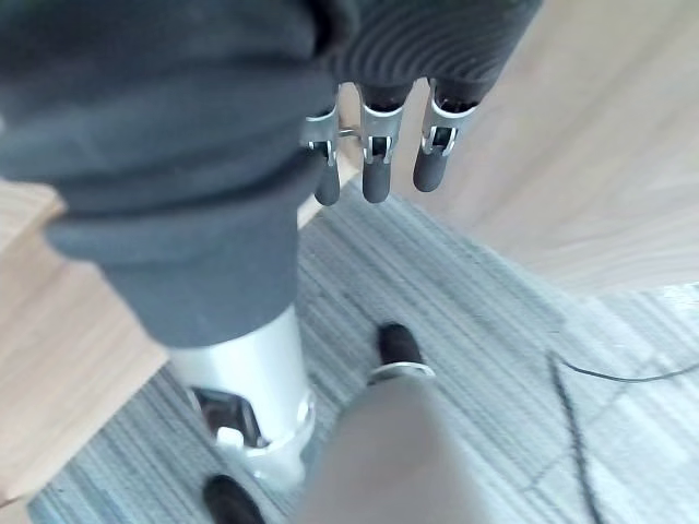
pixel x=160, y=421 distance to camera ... 63.1 centimetres
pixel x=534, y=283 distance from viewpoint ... 57.7 centimetres
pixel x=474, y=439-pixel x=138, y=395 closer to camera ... Pixel x=474, y=439
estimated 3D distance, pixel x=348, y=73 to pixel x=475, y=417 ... 60.9 centimetres
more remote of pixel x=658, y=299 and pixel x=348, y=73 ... Pixel x=658, y=299
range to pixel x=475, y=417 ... 55.6 centimetres
